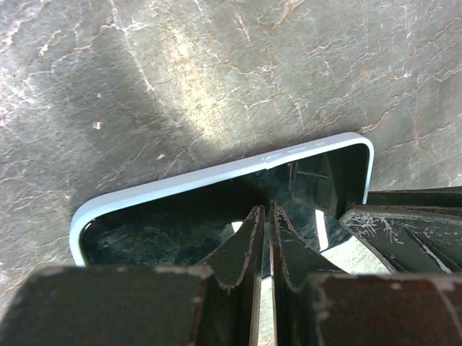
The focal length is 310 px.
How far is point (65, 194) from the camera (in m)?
0.116
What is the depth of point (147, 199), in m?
0.124
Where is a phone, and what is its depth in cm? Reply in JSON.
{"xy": [157, 223], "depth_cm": 13.1}
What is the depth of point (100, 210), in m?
0.118
